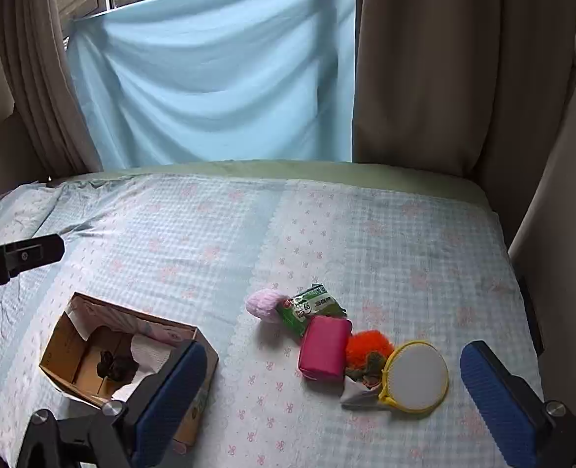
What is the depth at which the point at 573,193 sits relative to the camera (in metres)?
0.48

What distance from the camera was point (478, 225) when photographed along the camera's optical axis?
23.36 inches

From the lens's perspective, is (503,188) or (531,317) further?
(503,188)

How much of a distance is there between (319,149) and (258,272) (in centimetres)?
64.7

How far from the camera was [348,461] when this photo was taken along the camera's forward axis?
12.51 inches

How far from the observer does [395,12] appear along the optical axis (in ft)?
1.80

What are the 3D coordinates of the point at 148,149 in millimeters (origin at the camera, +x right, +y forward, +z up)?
(-637, 1221, 382)

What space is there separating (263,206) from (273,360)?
15.14 inches

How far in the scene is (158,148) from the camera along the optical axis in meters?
1.21

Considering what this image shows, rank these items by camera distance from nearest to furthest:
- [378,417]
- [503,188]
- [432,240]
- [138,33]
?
[378,417] < [432,240] < [503,188] < [138,33]

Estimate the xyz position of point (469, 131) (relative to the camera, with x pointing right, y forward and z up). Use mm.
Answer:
(467, 659, 281)

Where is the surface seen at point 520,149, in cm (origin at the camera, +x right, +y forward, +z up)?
(63.0, 63.3, 25.4)

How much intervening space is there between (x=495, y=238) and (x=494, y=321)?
8.77 inches

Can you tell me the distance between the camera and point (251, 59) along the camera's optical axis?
2.932 feet

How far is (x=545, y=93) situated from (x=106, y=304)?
1.09 m

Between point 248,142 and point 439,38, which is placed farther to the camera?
point 248,142

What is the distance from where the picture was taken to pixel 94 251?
709 millimetres

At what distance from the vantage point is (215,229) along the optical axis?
0.69m

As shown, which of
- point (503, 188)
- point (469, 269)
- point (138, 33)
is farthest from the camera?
point (138, 33)

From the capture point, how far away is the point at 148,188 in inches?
34.31

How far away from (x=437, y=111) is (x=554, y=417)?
2.588 ft

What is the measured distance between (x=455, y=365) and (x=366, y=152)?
2.106ft
